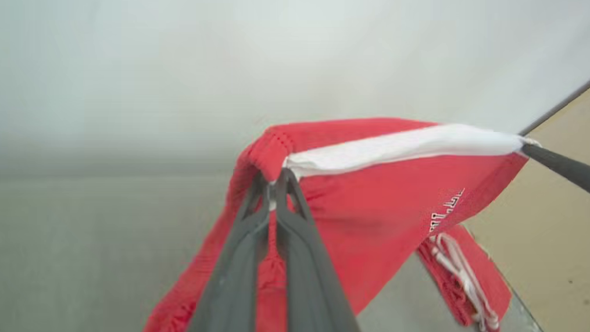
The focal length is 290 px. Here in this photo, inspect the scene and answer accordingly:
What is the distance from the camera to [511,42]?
526 mm

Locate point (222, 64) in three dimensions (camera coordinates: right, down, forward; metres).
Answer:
(-0.091, -0.126, 0.338)

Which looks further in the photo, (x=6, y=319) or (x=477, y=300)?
(x=477, y=300)

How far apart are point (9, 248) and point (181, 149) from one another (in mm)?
241

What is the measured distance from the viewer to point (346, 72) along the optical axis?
1.409 ft

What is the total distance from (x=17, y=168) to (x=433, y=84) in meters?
0.677

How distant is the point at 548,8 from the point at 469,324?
54.2 cm

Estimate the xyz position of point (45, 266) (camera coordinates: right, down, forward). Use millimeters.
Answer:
(-210, 86, 219)

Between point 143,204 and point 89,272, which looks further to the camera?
point 143,204

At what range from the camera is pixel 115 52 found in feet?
0.902

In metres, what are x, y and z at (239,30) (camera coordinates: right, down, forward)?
(-0.064, -0.156, 0.312)

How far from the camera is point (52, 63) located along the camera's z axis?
10.13 inches

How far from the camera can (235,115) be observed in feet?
1.360

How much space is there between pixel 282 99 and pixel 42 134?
31.9 cm

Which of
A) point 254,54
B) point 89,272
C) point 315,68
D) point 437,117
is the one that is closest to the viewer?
point 89,272

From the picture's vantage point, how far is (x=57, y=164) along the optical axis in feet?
1.161

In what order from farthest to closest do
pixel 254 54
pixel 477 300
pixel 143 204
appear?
pixel 477 300 → pixel 254 54 → pixel 143 204

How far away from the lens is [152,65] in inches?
11.92

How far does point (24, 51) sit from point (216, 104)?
0.213 metres

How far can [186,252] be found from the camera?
293 mm

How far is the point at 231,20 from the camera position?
30.0 cm

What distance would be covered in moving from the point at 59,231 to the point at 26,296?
61mm

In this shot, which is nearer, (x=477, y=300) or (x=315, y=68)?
(x=315, y=68)
